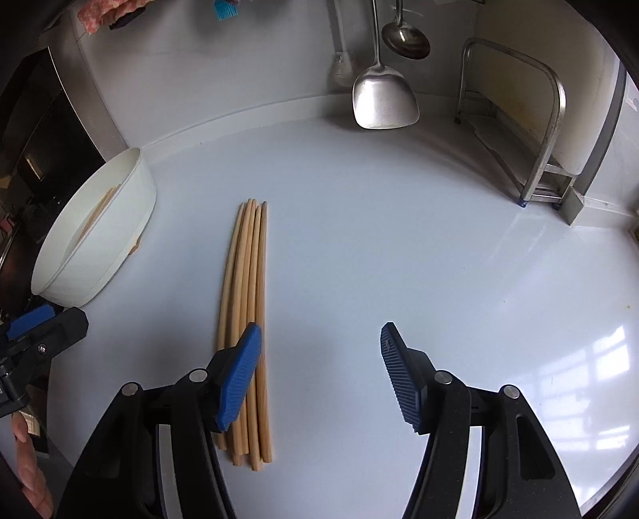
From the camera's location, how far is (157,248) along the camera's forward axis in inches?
9.71

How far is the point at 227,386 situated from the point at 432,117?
44.8 centimetres

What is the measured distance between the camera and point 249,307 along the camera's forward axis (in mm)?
183

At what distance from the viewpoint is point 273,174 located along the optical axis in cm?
27.9

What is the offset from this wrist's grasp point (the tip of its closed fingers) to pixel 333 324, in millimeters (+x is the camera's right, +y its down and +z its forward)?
(8, 1, 44)

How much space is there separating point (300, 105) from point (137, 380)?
437 millimetres

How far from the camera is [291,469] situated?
121 mm

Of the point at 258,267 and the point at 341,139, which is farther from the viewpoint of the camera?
the point at 341,139

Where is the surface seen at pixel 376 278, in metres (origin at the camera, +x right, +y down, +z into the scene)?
(0.044, 0.005, 0.187)

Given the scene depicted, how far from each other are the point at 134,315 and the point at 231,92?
0.374 metres

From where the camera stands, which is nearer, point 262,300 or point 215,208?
point 262,300

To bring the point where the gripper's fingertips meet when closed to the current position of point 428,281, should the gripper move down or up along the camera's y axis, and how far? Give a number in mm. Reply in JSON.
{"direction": "up", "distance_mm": 29}

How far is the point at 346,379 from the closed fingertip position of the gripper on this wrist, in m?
0.044

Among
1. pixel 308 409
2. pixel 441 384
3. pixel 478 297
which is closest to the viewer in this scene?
pixel 441 384

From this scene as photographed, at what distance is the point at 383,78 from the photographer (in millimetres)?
244

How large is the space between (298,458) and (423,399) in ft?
0.357

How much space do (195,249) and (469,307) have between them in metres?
0.260

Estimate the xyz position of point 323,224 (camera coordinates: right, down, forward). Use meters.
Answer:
(0.003, -0.043, 0.223)

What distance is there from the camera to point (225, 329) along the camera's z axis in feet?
0.584

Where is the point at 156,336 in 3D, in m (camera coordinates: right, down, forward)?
(-0.151, 0.060, 0.185)

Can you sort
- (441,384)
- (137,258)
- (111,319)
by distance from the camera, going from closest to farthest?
1. (441,384)
2. (111,319)
3. (137,258)

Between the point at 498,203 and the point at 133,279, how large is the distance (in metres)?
0.424

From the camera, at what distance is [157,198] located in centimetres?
31.1

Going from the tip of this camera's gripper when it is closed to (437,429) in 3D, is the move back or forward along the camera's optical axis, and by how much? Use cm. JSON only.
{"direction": "back", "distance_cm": 7.7}

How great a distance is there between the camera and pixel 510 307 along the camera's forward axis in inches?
6.05

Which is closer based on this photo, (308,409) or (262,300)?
(308,409)

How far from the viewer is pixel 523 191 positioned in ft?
0.632
